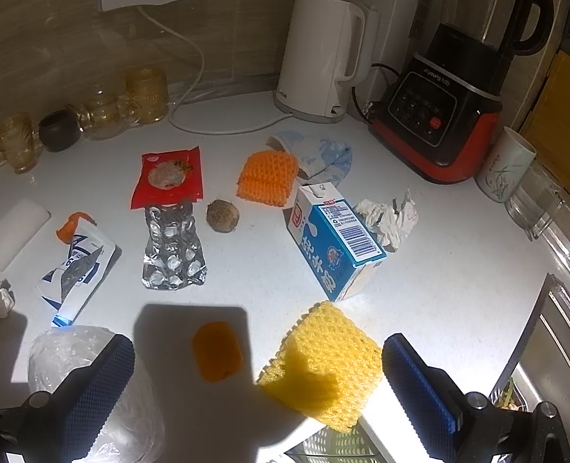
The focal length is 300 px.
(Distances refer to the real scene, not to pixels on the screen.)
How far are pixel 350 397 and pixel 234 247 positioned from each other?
19.3 centimetres

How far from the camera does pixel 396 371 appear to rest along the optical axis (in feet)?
0.305

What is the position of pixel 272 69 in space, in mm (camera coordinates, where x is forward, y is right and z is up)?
(623, -20, 376)

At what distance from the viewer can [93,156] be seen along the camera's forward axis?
39.6 centimetres

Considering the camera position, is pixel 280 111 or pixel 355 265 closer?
pixel 355 265

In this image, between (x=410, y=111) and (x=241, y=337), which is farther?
(x=410, y=111)

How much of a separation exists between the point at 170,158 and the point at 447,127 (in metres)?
0.441

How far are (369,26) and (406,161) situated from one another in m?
0.253

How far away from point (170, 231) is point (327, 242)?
17.3 cm

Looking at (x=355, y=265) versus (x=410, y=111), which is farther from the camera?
(x=410, y=111)

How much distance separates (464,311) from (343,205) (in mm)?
206

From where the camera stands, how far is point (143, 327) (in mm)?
241

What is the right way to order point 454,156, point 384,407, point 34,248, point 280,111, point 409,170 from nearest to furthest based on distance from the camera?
point 384,407 → point 34,248 → point 454,156 → point 409,170 → point 280,111

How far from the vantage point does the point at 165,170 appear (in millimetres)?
381

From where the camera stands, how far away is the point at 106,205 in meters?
0.332

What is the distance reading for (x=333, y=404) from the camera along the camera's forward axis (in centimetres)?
21.3

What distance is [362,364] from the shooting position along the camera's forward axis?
236mm

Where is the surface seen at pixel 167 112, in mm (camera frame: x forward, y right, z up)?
(504, -216, 230)

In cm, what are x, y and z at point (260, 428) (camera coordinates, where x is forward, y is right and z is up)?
(20.2, -1.7, -15.7)

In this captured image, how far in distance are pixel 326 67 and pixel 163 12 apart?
0.307 m

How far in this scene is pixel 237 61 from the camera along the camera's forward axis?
0.558m

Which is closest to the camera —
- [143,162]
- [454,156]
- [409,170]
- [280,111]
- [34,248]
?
[34,248]

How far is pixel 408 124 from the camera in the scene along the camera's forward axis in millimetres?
479
